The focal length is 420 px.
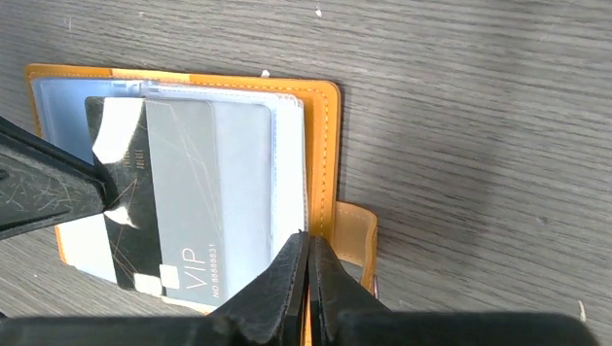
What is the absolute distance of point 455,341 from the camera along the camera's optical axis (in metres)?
0.03

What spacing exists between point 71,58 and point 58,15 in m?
0.02

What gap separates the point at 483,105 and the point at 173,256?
0.425 feet

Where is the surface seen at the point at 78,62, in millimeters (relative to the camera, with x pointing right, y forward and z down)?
(-102, 193, -49)

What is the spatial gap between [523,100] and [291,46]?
0.245 feet

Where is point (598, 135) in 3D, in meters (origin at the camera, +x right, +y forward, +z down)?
(0.078, 0.110, -0.010)

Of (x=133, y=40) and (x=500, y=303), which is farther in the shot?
(x=133, y=40)

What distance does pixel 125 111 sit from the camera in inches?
6.46

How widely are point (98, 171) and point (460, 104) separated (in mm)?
142

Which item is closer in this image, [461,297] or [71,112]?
[461,297]

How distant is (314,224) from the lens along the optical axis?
15.0 centimetres

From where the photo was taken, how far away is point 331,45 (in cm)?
13.8

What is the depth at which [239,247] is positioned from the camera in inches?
6.37

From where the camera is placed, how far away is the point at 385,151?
13.7 centimetres

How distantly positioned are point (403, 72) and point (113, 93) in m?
0.12

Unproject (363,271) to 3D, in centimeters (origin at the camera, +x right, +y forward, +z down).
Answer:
(2.0, 14.5, 3.5)

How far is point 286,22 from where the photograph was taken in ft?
0.47

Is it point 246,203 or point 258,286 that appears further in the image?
point 246,203

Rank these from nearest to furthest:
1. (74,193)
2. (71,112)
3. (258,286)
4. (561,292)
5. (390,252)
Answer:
(258,286), (561,292), (390,252), (74,193), (71,112)

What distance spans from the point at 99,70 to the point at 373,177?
128mm

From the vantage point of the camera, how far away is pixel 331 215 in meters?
0.15

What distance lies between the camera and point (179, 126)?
0.513 ft

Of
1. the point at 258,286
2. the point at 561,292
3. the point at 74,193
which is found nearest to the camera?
the point at 258,286
